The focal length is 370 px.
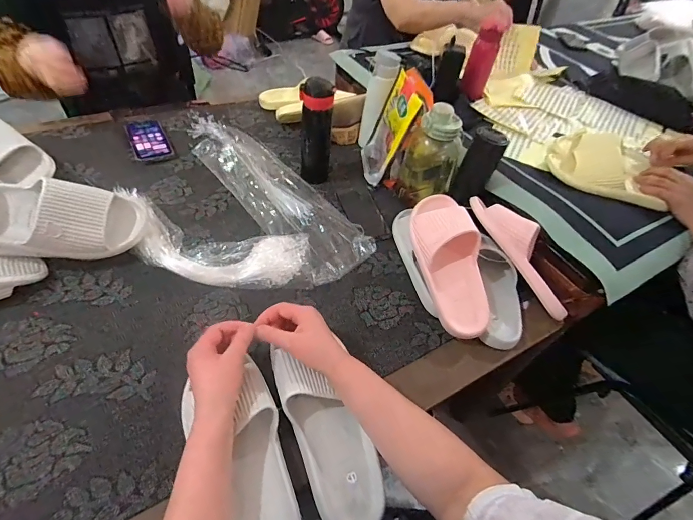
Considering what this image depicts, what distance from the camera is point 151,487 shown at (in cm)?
43.2

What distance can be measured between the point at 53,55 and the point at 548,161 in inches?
38.77

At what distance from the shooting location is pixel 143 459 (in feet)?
1.471

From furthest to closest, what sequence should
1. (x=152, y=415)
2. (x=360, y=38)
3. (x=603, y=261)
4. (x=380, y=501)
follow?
1. (x=360, y=38)
2. (x=603, y=261)
3. (x=152, y=415)
4. (x=380, y=501)

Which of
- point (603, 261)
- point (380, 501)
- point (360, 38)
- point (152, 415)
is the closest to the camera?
point (380, 501)

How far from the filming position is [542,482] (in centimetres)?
107.6

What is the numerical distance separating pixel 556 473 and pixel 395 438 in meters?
0.957

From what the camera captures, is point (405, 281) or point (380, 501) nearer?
point (380, 501)

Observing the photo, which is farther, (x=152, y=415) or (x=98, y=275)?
(x=98, y=275)

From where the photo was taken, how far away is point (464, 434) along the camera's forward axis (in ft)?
3.750

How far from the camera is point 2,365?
50.2 cm

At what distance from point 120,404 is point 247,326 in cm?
19.9

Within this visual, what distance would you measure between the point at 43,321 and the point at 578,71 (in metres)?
1.581

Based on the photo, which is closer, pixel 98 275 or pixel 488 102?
pixel 98 275

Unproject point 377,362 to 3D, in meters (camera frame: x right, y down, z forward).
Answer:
(0.048, 0.160, 0.570)

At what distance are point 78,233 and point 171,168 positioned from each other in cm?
28.9

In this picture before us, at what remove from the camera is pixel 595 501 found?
1051 millimetres

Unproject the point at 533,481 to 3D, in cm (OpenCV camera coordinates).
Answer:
(55.1, 65.2, 108.0)

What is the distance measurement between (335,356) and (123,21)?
103.2cm

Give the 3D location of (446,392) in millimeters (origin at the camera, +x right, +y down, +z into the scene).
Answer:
(151, 201, 553)

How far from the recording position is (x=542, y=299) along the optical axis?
24.96 inches

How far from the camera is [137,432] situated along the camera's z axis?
0.467 m

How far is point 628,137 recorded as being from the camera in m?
0.937
